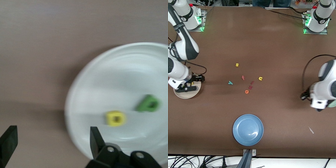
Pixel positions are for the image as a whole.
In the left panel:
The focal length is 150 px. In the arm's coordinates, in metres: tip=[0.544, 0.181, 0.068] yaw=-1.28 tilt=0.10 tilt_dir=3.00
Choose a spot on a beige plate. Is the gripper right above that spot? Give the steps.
Beige plate: pixel (93, 85)
Going straight down, the gripper lands at: (59, 105)
Offset right in the image ≈ 0.053 m
Offset up in the image ≈ 0.036 m
Image right, in the arm's axes = (cos(yaw), sin(yaw)) = (cos(-1.28), sin(-1.28)) = (0.287, -0.958)
Image up, in the arm's axes = (-sin(yaw), cos(yaw)) = (0.958, 0.287)
Move = offset right × image right + offset up × image up = 0.053 × (0.287, -0.958) + 0.036 × (0.958, 0.287) = (0.050, -0.040) m
New position = tip + move = (0.544, 0.181) + (0.050, -0.040) = (0.594, 0.141) m
Distance to move = √(0.050² + (-0.040)²) = 0.064 m
Lined up (within 0.02 m)? 0.064 ≥ 0.02, so no
